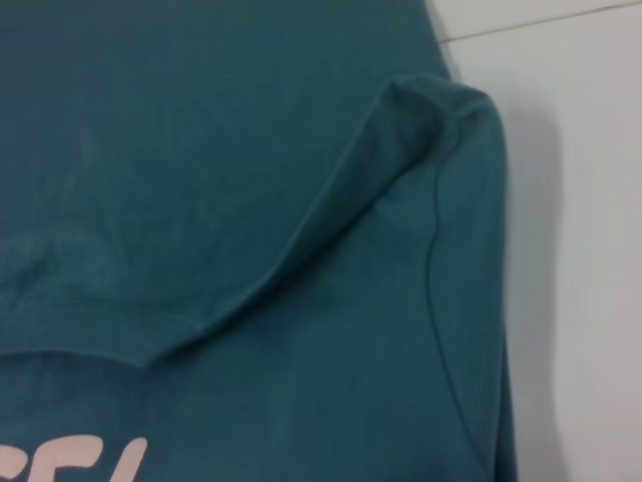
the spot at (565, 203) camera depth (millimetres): 260
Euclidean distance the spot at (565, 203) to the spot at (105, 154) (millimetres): 255
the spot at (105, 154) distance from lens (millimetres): 361
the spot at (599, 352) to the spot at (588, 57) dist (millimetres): 149
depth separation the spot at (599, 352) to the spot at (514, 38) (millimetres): 89
